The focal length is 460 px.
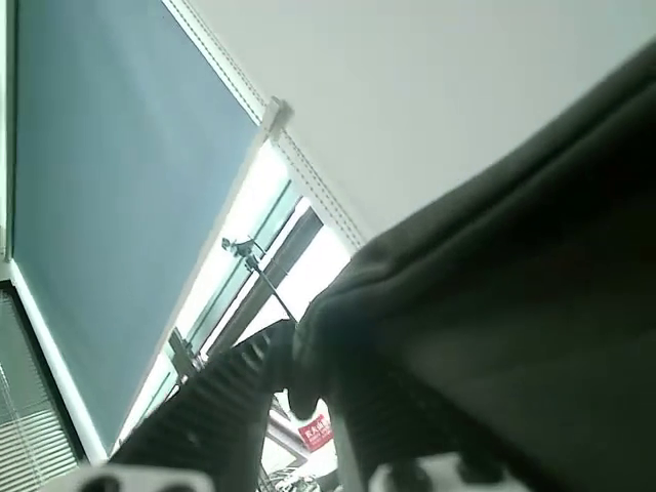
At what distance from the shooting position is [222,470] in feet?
0.265

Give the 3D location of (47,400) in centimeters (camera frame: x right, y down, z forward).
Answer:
(-120.8, 66.4, 201.1)

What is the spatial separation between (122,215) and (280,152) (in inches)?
28.22

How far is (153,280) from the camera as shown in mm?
1239

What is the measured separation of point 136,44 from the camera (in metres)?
1.036

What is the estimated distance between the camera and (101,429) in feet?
5.707

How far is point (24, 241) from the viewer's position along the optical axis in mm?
1831

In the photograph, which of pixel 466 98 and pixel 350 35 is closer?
pixel 466 98

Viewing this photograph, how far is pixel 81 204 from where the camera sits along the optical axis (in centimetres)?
141.8

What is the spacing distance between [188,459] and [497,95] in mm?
545

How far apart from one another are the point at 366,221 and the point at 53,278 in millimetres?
1494

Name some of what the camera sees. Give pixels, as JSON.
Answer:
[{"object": "window blind", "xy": [104, 206]}]

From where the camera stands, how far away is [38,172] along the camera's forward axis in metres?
1.585

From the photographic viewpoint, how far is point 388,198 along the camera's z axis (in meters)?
0.650

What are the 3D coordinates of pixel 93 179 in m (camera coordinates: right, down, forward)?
(-0.665, -0.192, 1.329)

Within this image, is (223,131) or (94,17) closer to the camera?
(223,131)

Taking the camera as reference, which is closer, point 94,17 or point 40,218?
point 94,17
